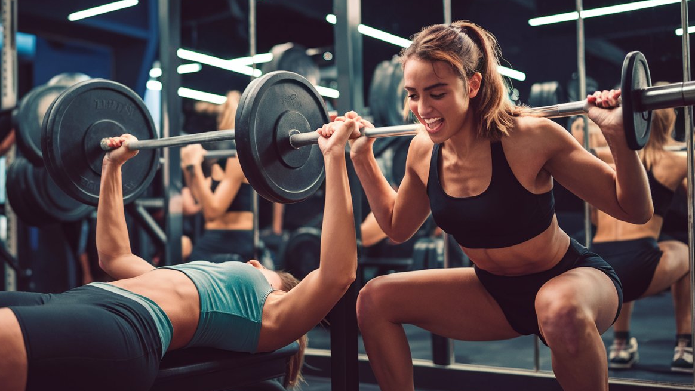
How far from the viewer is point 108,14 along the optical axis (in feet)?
19.5

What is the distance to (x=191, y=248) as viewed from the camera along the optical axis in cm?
461

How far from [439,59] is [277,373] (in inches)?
40.2

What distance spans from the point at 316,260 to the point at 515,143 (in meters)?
2.80

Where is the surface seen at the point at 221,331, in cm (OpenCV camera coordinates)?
(-34, 36, 171)

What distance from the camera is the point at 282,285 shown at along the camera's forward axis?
202 cm

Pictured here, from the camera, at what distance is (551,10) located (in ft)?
10.6

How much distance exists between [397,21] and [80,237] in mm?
2779

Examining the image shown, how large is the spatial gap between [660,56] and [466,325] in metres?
1.66

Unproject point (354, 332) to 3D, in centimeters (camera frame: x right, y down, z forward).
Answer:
(2, 39, 181)

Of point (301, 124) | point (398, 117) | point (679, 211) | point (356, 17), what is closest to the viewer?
point (301, 124)

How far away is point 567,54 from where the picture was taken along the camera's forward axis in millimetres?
3217

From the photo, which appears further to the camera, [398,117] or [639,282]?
[398,117]

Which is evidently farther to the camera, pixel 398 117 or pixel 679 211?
pixel 398 117

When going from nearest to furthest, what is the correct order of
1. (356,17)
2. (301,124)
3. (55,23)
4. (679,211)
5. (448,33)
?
1. (448,33)
2. (301,124)
3. (679,211)
4. (356,17)
5. (55,23)

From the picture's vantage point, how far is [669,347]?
11.5ft

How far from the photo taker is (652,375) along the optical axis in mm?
2869

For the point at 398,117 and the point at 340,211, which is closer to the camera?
the point at 340,211

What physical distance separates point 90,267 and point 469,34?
419cm

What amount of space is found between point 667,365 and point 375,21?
281cm

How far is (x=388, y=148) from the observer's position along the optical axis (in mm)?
4507

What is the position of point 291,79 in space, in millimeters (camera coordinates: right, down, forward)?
(-182, -379, 2074)

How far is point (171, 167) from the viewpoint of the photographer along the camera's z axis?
390 centimetres
